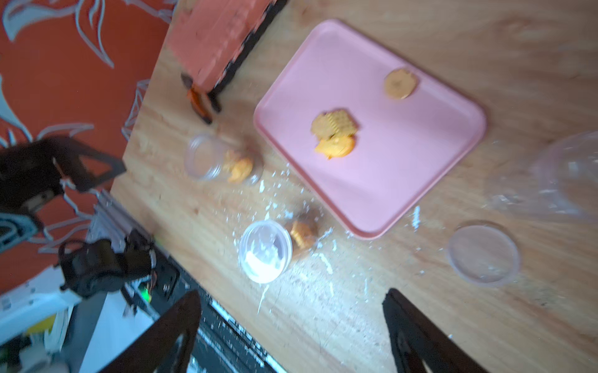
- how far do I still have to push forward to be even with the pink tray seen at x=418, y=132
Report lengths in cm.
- 23.1 cm more.
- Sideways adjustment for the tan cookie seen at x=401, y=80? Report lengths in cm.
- Estimate: 15.4 cm right.
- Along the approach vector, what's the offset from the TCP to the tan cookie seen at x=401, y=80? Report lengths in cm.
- It's 26.8 cm.
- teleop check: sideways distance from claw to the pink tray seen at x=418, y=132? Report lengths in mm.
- For the pink tray seen at x=418, y=132: 175 mm right.
